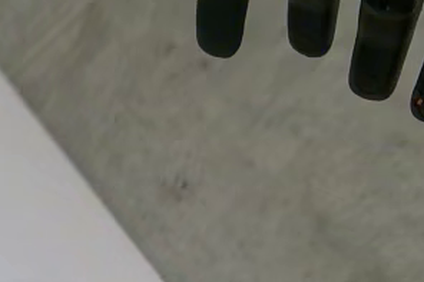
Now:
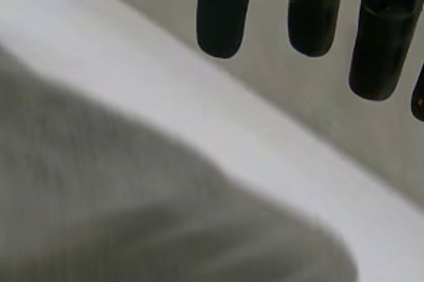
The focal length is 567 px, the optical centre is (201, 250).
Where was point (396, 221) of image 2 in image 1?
[60, 265]
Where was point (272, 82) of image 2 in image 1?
[8, 78]
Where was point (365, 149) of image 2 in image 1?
[86, 181]
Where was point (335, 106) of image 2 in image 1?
[67, 126]
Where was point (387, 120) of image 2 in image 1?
[114, 157]
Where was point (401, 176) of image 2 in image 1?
[114, 220]
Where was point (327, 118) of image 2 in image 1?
[55, 135]
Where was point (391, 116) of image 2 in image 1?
[119, 154]
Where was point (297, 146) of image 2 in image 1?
out of view
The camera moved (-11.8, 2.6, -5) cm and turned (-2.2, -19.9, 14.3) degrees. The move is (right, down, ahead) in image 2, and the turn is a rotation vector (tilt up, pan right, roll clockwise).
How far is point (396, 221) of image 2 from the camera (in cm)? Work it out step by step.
In image 1: (60, 265)
Lens distortion: small
Corrected for the turn = (60, 265) rotated by (2.2, 19.9, -14.3) degrees = (263, 252)
Shift in x = 263 - 396 = -133 px
Pixels from centre = 263 - 201 = 62 px
Depth = (focal length * move right - pixels from centre * move ahead) / shift = (567 * (-11.8) - 62 * (-5)) / (-133) = (-6690.6 - (-310)) / (-133) = -6380.6 / (-133) = 48.0 cm
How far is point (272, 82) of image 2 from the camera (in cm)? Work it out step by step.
In image 1: (8, 78)
Lens distortion: small
Corrected for the turn = (8, 78) rotated by (2.2, 19.9, -14.3) degrees = (173, 93)
Shift in x = 173 - 272 = -99 px
Pixels from centre = 173 - 201 = -28 px
Depth = (focal length * move right - pixels from centre * move ahead) / shift = (567 * (-11.8) - (-28) * (-5)) / (-99) = (-6690.6 - 140) / (-99) = -6830.6 / (-99) = 69.0 cm
